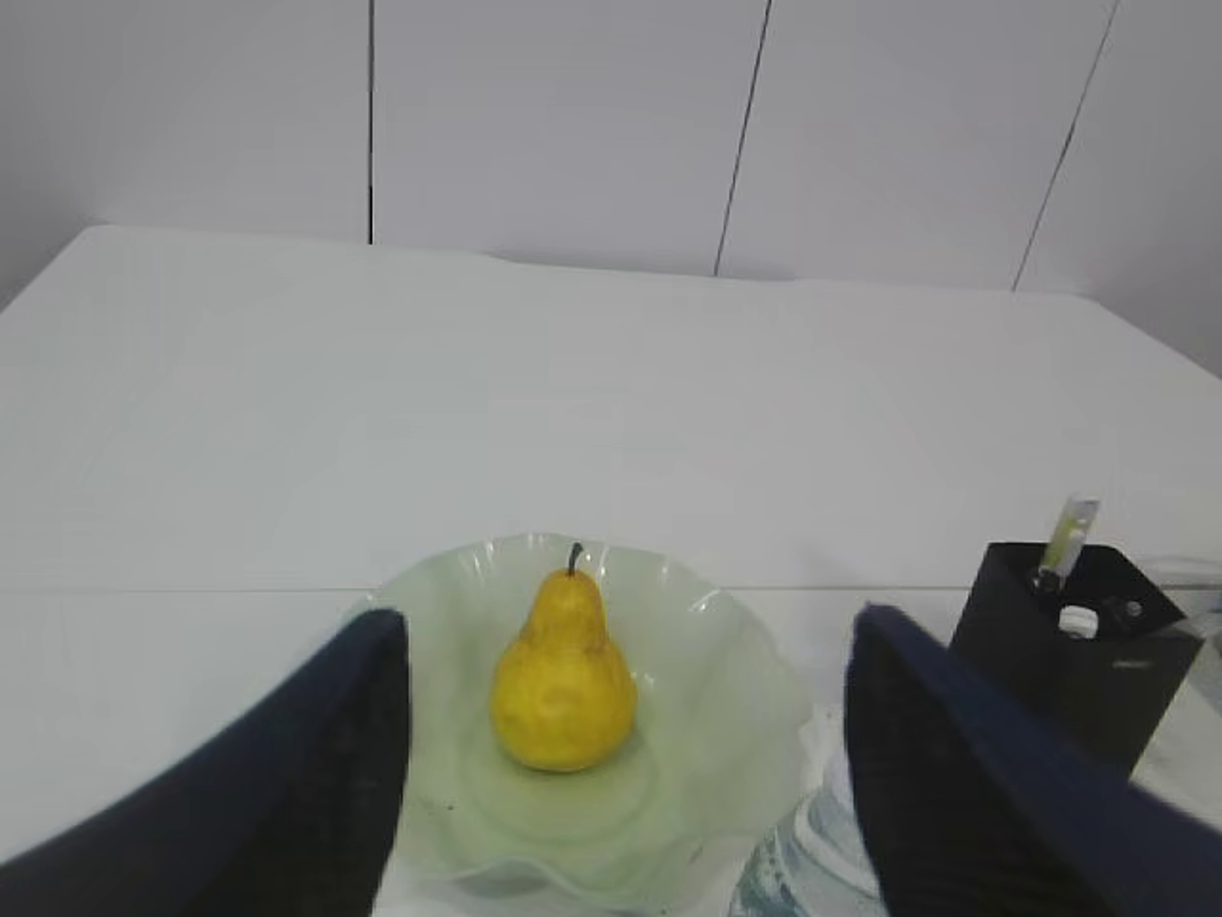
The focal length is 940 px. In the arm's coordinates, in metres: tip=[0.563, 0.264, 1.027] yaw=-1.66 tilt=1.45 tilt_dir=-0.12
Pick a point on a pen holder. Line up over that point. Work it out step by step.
Pen holder: at (1104, 688)
Where the gripper would land: below the picture
Error right in the picture: about 0.259 m
Error up in the picture: about 0.236 m
Picture right, in the arm's axes = (cos(yaw), sin(yaw)) = (cos(-1.66), sin(-1.66)) = (-0.089, -0.996)
Picture up, in the arm's axes = (-sin(yaw), cos(yaw)) = (0.996, -0.089)
Move = error right * picture right + error up * picture up = 0.259 * (-0.089, -0.996) + 0.236 * (0.996, -0.089) = (0.212, -0.279) m
Goal = tip + move = (0.563, 0.264) + (0.212, -0.279) = (0.775, -0.015) m
Length of the move = sqrt(0.212^2 + (-0.279)^2) = 0.350 m
Lined up to begin with (within 0.02 m)? 0.350 >= 0.02, so no
